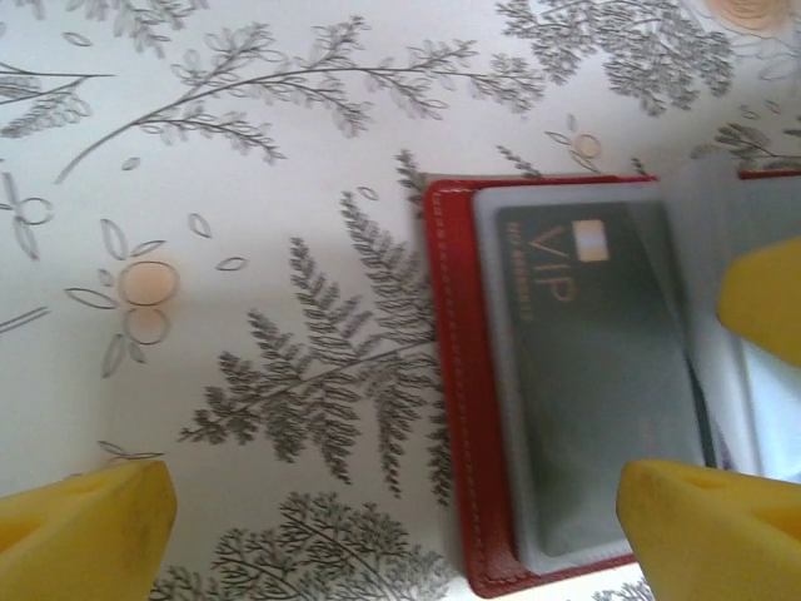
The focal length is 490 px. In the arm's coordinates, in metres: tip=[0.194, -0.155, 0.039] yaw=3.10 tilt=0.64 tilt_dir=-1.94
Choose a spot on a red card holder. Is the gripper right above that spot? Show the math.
Red card holder: at (453, 376)
Where the gripper would land: (386, 455)
Gap right in the picture: about 0.016 m
Gap up in the picture: about 0.020 m
Picture right, in the arm's axes = (cos(yaw), sin(yaw)) = (cos(3.10), sin(3.10)) = (-0.999, 0.042)
Picture up, in the arm's axes = (-sin(yaw), cos(yaw)) = (-0.042, -0.999)
Move = gap right * picture right + gap up * picture up = 0.016 * (-0.999, 0.042) + 0.020 * (-0.042, -0.999) = (-0.017, -0.019) m
Target = tip + move = (0.194, -0.155) + (-0.017, -0.019) = (0.177, -0.174) m
Length of the move = sqrt((-0.017)^2 + (-0.019)^2) = 0.025 m
Lined up (within 0.02 m)? 0.025 >= 0.02, so no
